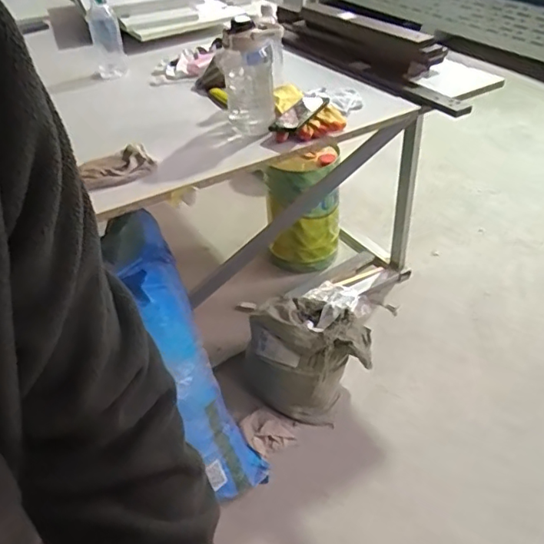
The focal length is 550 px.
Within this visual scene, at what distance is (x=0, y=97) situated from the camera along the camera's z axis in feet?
0.684

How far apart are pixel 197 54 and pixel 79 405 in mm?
1592

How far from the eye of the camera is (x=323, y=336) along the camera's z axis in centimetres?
152.3

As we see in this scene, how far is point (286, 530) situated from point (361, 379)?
1.679ft

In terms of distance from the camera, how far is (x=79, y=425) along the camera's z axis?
1.031ft

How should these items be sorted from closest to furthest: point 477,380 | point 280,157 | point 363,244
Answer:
point 280,157
point 477,380
point 363,244

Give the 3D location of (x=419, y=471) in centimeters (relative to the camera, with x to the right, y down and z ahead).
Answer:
(39.0, 52.9, 145.2)

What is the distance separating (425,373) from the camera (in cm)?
175.6

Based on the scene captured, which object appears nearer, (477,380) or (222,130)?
(222,130)

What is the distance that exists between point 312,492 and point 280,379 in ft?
1.066

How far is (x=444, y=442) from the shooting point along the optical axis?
1510 mm

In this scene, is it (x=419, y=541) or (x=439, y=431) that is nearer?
(x=419, y=541)

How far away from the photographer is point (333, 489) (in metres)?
1.430

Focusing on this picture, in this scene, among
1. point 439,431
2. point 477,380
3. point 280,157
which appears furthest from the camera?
point 477,380

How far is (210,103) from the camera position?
1454mm

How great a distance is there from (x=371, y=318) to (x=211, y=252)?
2.475 feet

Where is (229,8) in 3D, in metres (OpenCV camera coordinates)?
(-0.171, -1.056, 2.190)

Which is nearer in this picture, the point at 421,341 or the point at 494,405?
the point at 494,405

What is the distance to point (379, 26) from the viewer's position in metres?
1.556

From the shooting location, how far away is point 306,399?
1.557 m

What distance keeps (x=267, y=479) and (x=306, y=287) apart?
2.766 feet

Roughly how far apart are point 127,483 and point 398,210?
72.73 inches

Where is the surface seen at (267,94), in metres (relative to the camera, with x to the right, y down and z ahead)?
(-0.009, -0.397, 1.222)
